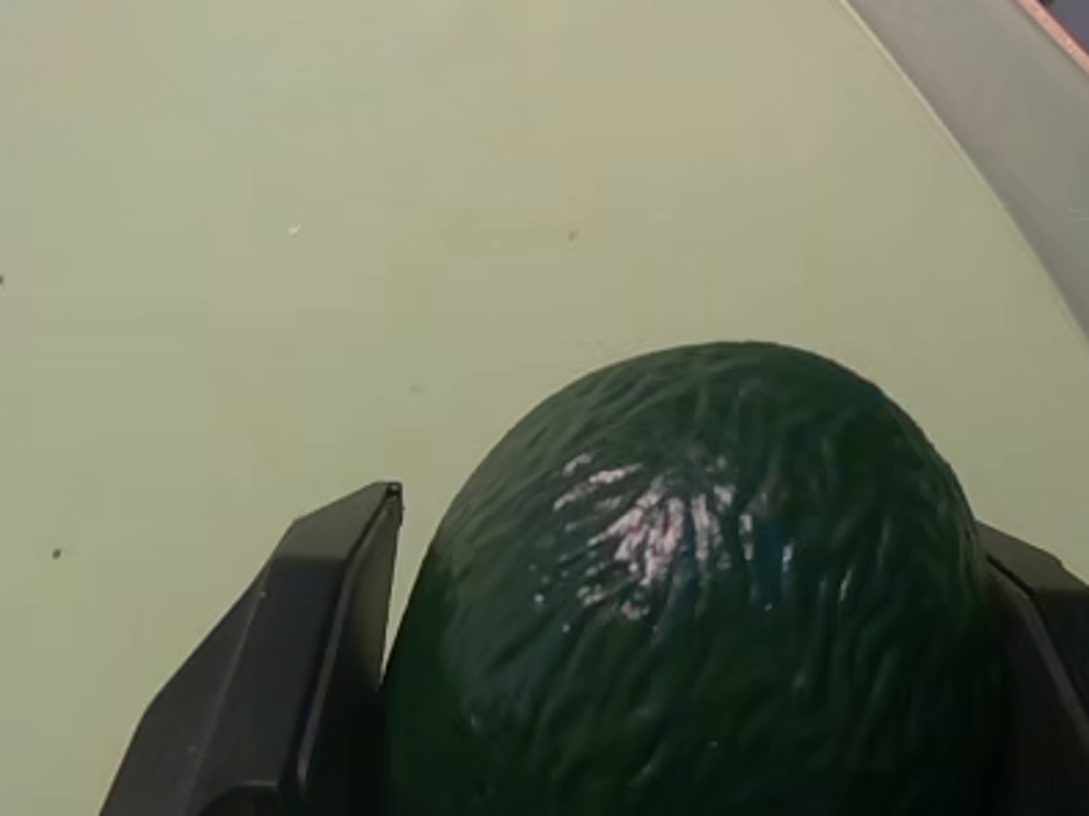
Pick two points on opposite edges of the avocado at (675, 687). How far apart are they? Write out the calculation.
Real size: about 5.5 cm
Edge pixels: (378, 746), (992, 626)
Apparent size = sqrt((992 - 378)^2 + (746 - 626)^2) = 626 px
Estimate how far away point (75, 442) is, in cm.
17.0
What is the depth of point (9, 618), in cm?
16.5
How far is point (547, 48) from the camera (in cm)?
16.5
